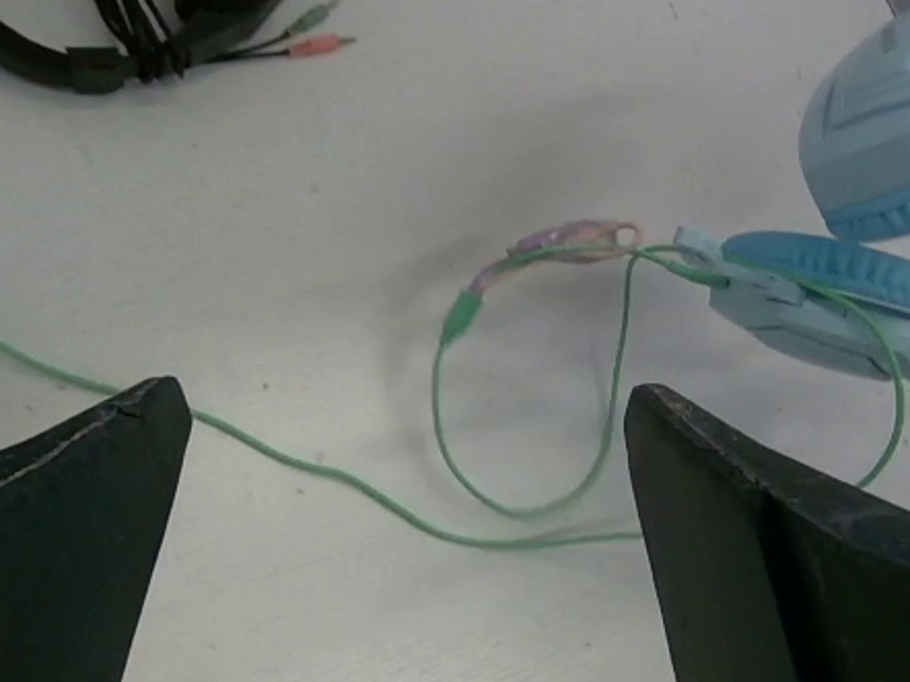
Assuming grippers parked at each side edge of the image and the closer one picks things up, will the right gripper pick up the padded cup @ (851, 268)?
yes
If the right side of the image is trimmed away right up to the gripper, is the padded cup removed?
yes
